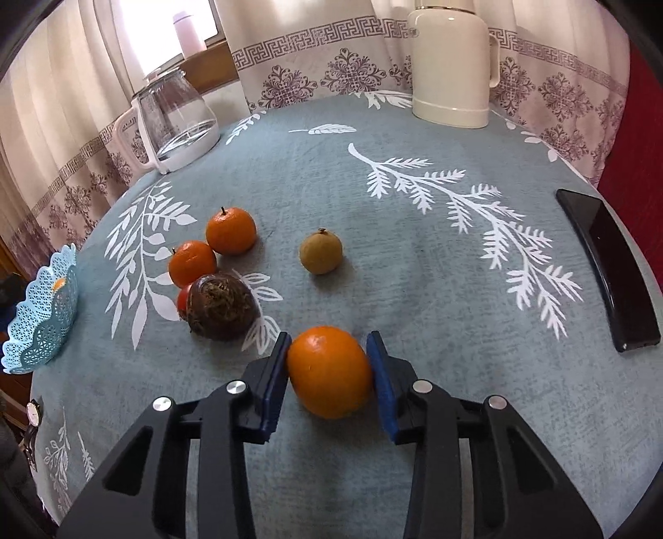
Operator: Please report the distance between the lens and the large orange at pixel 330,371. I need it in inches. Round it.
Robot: 4 in
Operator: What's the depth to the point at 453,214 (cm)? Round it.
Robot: 18 cm
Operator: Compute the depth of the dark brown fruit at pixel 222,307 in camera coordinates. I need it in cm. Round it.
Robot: 13 cm
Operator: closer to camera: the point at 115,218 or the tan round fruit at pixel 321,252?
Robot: the tan round fruit at pixel 321,252
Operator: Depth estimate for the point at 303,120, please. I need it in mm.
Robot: 367 mm
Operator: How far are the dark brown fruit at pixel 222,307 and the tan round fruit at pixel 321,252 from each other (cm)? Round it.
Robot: 7 cm
